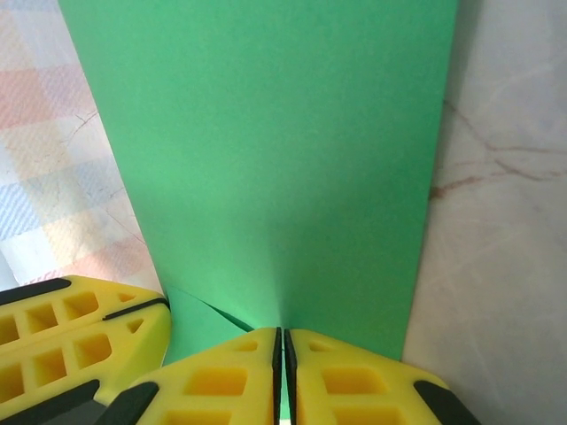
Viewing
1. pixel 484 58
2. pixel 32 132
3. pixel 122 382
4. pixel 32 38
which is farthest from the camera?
pixel 32 132

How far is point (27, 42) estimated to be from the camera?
5.31 inches

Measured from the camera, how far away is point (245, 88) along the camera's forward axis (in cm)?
6.6

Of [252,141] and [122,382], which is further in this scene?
[122,382]

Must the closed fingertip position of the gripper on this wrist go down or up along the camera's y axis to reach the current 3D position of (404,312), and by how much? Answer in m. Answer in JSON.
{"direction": "up", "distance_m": 0.017}

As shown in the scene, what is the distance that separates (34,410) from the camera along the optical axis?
0.097 m

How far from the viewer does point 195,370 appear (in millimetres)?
67

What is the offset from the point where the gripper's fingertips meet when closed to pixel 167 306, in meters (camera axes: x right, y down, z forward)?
(-0.046, 0.002, 0.045)

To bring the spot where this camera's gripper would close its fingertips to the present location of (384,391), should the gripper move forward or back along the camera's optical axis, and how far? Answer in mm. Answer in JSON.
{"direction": "back", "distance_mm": 33}

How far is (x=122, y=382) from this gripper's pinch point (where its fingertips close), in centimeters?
5.8

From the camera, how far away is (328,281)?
0.074 m

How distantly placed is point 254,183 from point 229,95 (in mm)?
19

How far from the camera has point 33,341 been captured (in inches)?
4.36

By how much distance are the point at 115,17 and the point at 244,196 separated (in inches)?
2.03

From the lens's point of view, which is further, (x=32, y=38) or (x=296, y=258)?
(x=32, y=38)

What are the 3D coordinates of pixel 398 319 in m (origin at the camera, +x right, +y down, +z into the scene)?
(0.023, 0.020, 0.066)

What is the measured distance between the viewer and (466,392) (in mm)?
63

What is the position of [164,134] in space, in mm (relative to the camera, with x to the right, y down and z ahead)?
(-30, -21, 90)

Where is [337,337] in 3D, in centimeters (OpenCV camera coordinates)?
(1.3, 2.8, 8.0)

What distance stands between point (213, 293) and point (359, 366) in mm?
56

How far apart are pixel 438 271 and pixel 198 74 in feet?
0.196

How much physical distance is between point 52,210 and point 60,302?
11.7 cm

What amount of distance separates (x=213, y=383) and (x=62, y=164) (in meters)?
0.145

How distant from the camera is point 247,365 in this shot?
69mm

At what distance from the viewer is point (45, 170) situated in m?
0.190

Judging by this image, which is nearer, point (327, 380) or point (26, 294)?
point (327, 380)

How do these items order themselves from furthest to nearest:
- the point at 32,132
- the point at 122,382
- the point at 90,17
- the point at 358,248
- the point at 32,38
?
the point at 32,132 → the point at 32,38 → the point at 122,382 → the point at 90,17 → the point at 358,248
